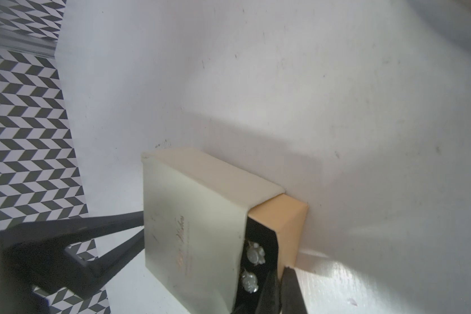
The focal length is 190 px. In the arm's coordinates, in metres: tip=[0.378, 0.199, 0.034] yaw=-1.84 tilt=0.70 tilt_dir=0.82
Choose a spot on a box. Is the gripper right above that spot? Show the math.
Box: at (203, 197)
Going straight down, the gripper lands at: (272, 276)
Gap right in the image ≈ -0.036 m
Gap up in the image ≈ 0.035 m
Image right, in the arm's axes = (cos(yaw), sin(yaw)) = (cos(-1.84), sin(-1.84)) = (-0.266, -0.964)
Image up, in the arm's axes = (-sin(yaw), cos(yaw)) = (0.964, -0.266)
Move = gap right × image right + gap up × image up = -0.036 × (-0.266, -0.964) + 0.035 × (0.964, -0.266) = (0.043, 0.025) m
New position = tip + move = (0.378, 0.199) + (0.043, 0.025) = (0.421, 0.224) m
Distance to move = √(0.043² + 0.025²) = 0.050 m
Lined up (within 0.02 m)? 0.050 ≥ 0.02, so no
